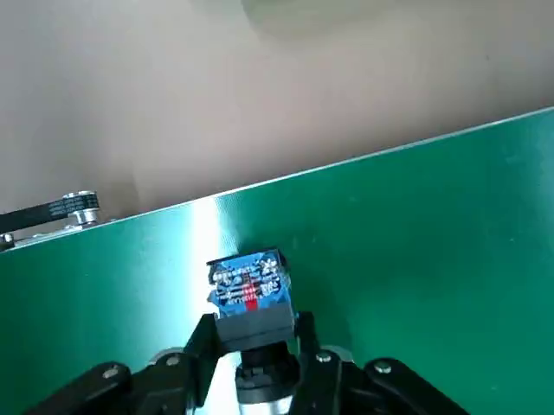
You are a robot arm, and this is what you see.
Q1. For this image, determine the depth of the small blue-and-red printed label at [248, 281].
A1. The camera sees the small blue-and-red printed label at [248, 281] at a depth of 13.6 cm.

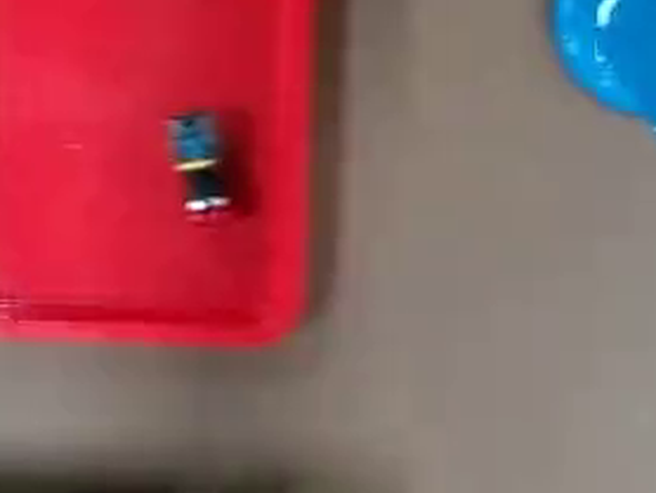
Q2. For this image, determine the depth of the trays at [123, 253].
A2. The camera sees the trays at [123, 253] at a depth of 65.6 cm.

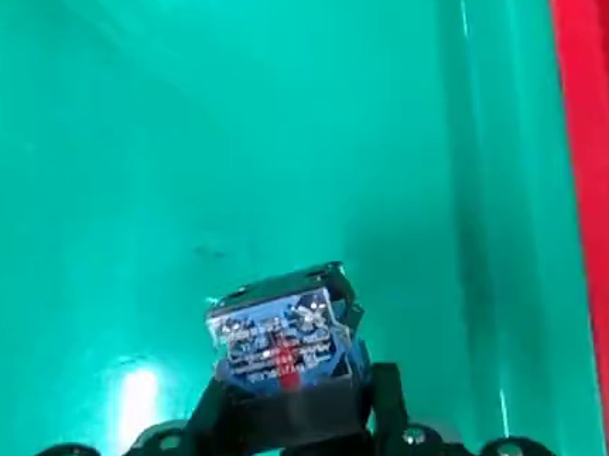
Q3. For this image, determine the depth of the green tray at [71, 137].
A3. The camera sees the green tray at [71, 137] at a depth of 23.7 cm.

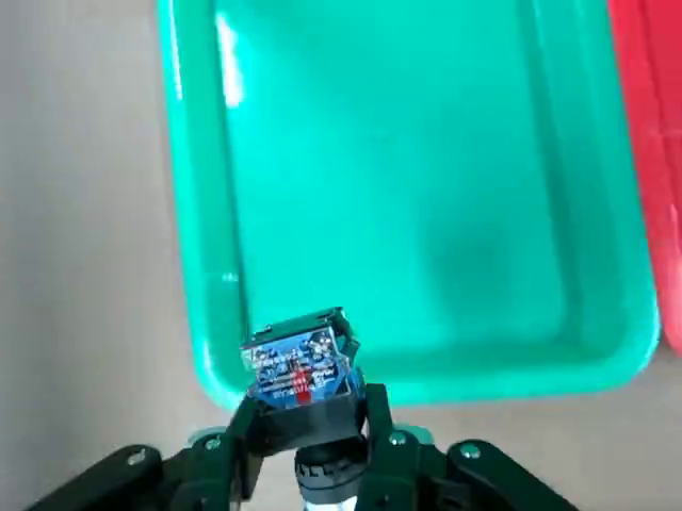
Q4. For this image, determine the depth of the green tray at [416, 203].
A4. The camera sees the green tray at [416, 203] at a depth of 26.3 cm.

